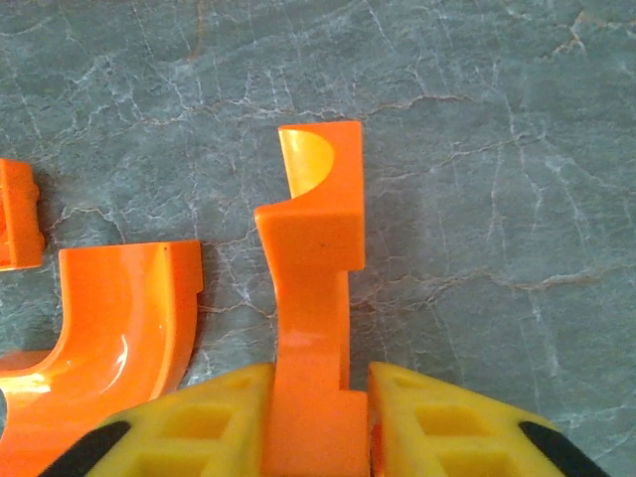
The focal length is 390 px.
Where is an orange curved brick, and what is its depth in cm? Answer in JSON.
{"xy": [21, 238], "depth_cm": 11.1}
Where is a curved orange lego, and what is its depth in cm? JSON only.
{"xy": [122, 350], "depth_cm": 10.7}
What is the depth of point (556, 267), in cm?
10.6
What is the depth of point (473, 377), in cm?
10.9
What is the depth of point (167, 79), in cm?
11.8
